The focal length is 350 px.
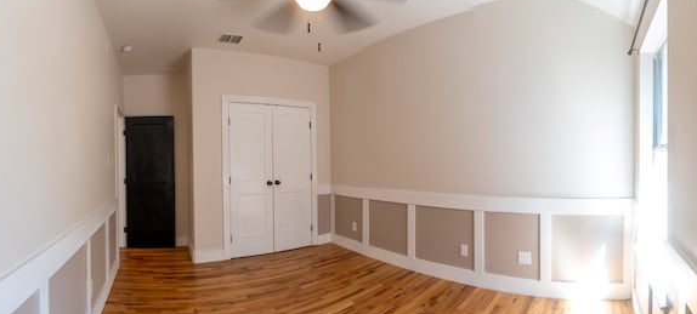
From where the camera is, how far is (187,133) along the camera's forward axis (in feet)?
16.3

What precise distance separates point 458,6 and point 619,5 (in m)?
1.21

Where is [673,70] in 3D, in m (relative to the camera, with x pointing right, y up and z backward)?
(1.37, 0.36, -1.46)

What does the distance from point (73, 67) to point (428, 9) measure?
9.04 ft

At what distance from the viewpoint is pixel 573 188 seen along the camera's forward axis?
9.31ft

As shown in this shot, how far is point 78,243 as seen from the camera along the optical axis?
2.14 metres

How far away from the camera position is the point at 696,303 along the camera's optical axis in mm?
1089

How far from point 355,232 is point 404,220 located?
936mm

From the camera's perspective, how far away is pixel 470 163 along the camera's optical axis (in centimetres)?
329

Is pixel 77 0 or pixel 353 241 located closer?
pixel 77 0

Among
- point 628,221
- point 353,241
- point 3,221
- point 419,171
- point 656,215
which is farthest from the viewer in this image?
point 353,241

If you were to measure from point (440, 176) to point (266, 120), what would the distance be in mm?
2342

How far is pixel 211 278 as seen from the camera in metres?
3.61

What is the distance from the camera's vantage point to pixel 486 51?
320cm

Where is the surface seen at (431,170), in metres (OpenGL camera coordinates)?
(0.85, -0.14, -3.59)

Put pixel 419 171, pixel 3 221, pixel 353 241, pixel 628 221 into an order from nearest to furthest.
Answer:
1. pixel 3 221
2. pixel 628 221
3. pixel 419 171
4. pixel 353 241

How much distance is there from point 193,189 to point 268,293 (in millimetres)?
1792

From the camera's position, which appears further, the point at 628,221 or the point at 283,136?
the point at 283,136

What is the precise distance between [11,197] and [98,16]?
2.39m

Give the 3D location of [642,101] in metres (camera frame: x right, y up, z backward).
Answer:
(2.12, 0.40, -2.50)

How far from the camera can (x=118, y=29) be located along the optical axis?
11.5 feet

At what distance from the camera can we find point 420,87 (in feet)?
12.1

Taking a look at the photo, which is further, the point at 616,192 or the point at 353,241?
the point at 353,241
